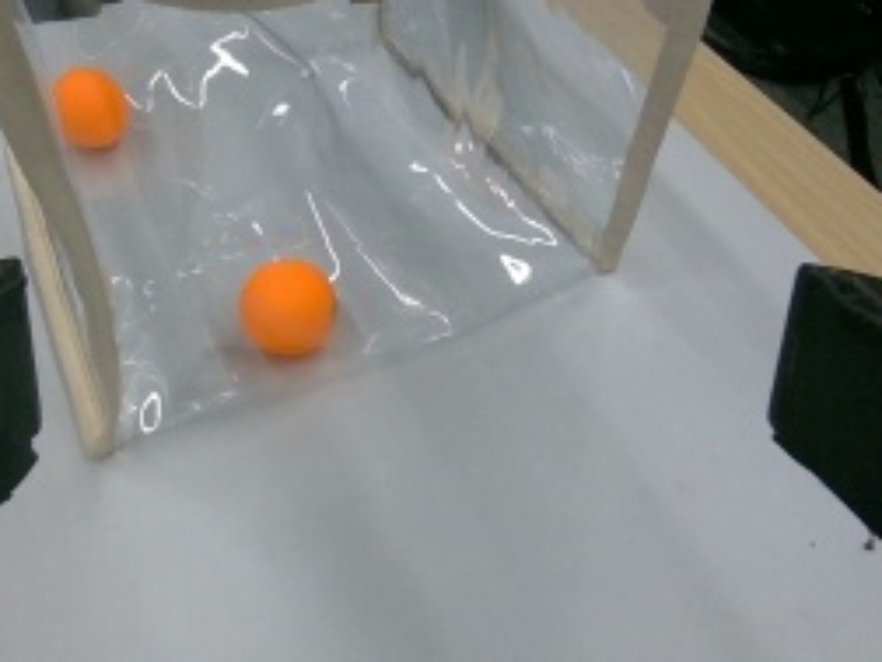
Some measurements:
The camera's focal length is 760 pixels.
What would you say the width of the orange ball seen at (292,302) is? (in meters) ~0.038 metres
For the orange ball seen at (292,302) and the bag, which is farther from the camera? The bag
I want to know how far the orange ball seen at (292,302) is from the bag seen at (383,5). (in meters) ~0.225 metres
